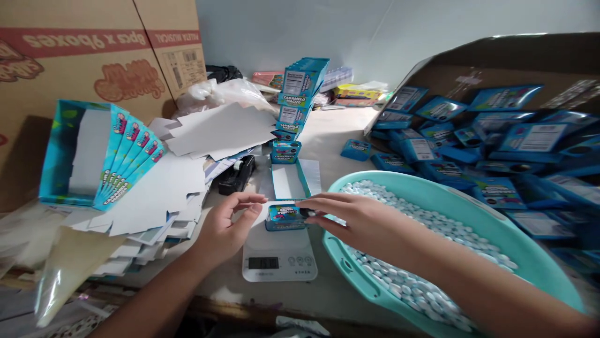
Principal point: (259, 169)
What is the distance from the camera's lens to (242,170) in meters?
0.379

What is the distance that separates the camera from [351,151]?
1.678 ft

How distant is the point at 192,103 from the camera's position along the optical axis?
0.541 m

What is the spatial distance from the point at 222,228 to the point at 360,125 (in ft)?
2.715

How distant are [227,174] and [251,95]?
42.2 centimetres

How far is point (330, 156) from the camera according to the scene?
0.524 metres

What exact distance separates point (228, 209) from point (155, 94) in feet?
1.605

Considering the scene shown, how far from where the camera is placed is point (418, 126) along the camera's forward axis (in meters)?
0.558

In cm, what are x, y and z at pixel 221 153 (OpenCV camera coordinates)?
(-10.0, -5.5, 39.6)

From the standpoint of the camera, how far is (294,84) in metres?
0.349

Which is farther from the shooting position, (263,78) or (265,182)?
(263,78)

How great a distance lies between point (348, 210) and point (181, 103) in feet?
2.052

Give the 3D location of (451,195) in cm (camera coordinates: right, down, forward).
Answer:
(37.9, 6.7, 29.4)

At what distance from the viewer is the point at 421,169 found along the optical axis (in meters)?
0.436

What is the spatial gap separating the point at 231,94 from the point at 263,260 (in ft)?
2.039

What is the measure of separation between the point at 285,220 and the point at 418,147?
1.694ft

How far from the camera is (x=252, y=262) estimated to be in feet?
0.882

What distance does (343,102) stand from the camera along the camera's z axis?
0.809 meters

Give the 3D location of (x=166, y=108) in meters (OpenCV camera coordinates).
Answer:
(-0.303, -0.264, 0.486)
